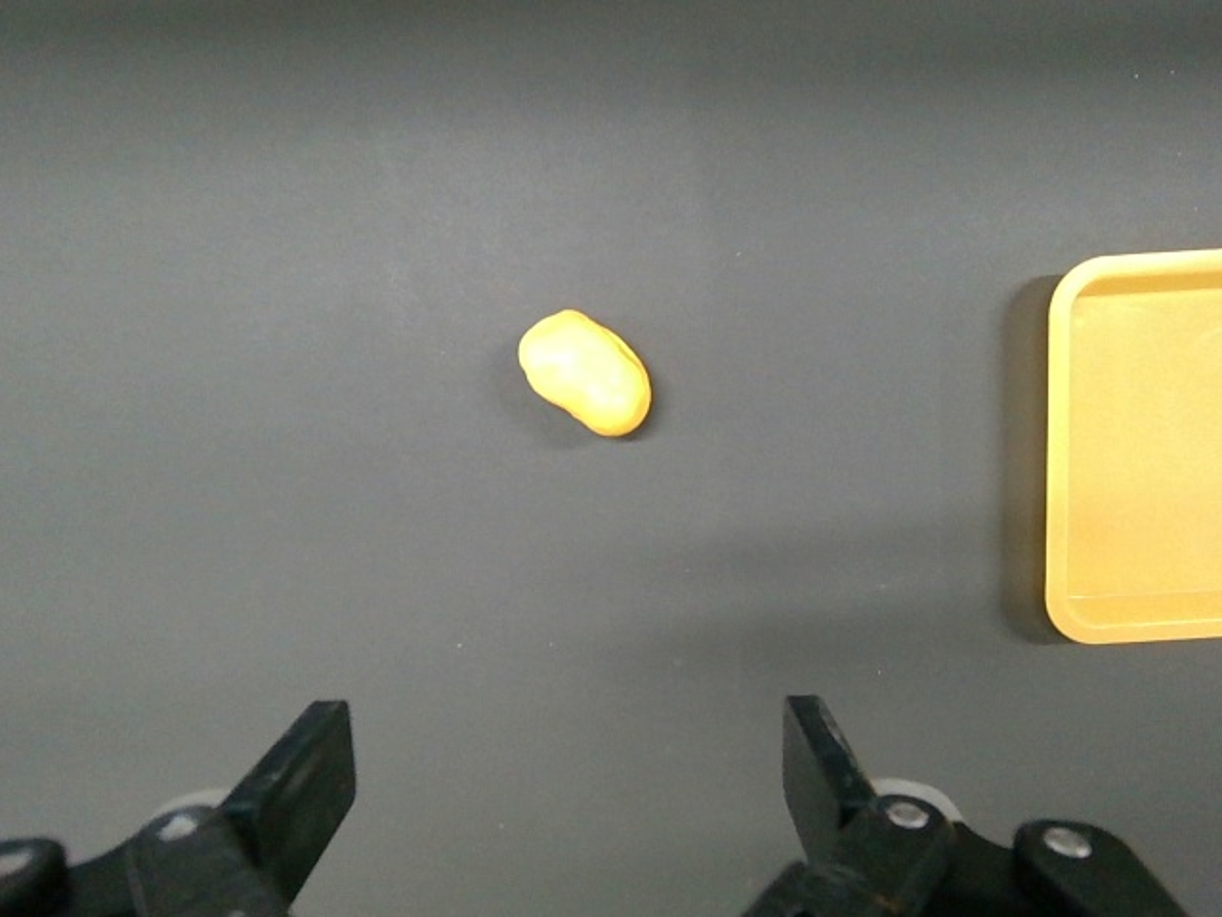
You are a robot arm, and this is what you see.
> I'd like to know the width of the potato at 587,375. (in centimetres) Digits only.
5.7
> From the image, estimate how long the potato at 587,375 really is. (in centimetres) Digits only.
9.1
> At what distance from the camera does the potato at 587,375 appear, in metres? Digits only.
0.456
